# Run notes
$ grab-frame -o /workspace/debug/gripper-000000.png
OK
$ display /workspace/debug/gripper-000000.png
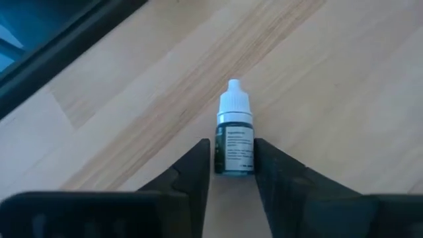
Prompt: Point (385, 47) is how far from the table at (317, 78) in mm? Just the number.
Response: 40

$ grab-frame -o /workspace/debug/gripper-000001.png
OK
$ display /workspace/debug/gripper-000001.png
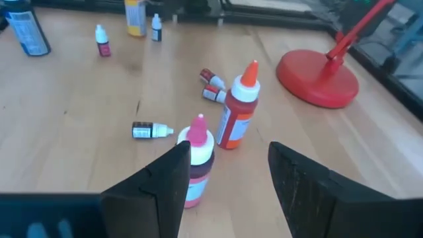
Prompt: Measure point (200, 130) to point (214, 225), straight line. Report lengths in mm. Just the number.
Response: 115

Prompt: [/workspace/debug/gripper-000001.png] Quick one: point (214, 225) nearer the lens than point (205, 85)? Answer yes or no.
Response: yes

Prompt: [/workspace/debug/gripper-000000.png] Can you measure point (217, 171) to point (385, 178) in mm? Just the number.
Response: 76

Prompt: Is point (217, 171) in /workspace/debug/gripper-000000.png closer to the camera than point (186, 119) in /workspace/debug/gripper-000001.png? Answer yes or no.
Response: yes

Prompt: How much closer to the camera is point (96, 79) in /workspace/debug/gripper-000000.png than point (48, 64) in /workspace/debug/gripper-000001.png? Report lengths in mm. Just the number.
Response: 192

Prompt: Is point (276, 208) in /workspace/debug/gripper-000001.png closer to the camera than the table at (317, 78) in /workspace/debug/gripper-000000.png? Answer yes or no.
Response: no

